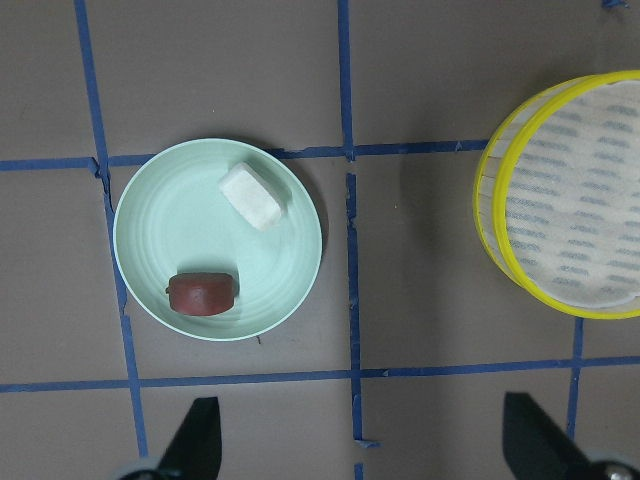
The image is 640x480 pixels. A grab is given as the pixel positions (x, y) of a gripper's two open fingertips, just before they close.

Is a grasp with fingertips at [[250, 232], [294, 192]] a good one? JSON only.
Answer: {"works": true}

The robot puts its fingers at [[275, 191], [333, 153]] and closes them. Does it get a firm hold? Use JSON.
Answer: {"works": false, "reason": "finger_hits_object"}

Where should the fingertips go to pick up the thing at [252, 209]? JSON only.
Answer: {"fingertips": [[233, 213], [279, 175]]}

